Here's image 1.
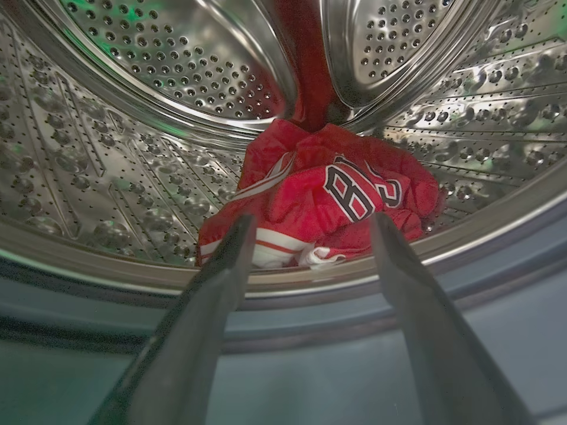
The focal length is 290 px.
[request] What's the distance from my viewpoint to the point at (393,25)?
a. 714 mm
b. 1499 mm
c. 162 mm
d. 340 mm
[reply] d. 340 mm
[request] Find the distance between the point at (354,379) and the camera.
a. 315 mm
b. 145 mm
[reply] b. 145 mm
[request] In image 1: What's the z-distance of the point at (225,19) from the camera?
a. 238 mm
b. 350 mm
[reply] b. 350 mm
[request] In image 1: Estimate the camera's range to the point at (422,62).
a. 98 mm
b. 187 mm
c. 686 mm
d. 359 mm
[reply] d. 359 mm
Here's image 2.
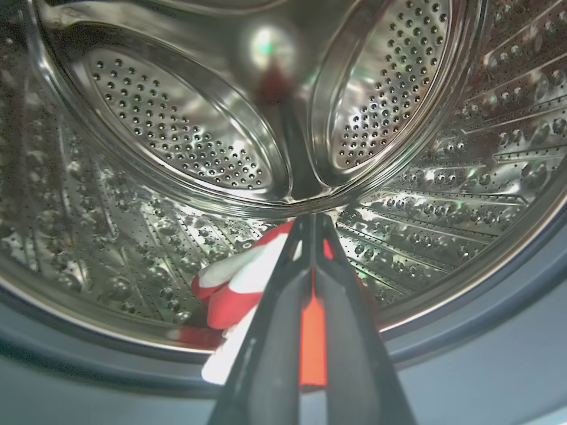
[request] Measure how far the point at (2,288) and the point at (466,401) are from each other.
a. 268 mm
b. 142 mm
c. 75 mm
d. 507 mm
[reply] a. 268 mm
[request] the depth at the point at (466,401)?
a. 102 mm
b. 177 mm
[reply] b. 177 mm
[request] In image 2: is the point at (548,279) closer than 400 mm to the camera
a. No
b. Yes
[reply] b. Yes
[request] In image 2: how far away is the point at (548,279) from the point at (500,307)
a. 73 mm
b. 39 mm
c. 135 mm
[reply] b. 39 mm
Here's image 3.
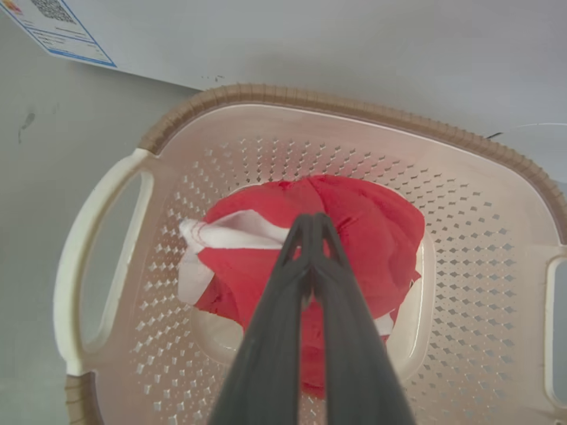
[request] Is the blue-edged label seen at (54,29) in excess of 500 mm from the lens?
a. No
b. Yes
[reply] a. No
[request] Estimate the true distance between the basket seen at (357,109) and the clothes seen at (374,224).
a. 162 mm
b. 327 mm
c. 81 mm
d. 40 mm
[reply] c. 81 mm
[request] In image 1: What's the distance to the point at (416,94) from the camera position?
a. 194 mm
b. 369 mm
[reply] b. 369 mm
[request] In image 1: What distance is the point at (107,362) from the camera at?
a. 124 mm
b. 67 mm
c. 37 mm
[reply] a. 124 mm
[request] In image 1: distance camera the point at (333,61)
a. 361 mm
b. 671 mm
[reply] a. 361 mm
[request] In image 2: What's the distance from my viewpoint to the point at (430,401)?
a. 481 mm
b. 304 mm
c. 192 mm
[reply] c. 192 mm
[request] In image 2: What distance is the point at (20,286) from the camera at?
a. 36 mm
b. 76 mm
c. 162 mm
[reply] c. 162 mm
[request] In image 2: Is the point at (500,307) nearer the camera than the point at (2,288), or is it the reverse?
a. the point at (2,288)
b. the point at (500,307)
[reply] a. the point at (2,288)
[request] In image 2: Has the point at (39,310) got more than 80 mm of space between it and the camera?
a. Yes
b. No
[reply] a. Yes
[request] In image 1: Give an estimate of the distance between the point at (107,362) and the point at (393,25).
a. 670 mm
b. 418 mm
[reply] b. 418 mm
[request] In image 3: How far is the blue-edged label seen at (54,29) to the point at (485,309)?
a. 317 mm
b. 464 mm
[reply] b. 464 mm
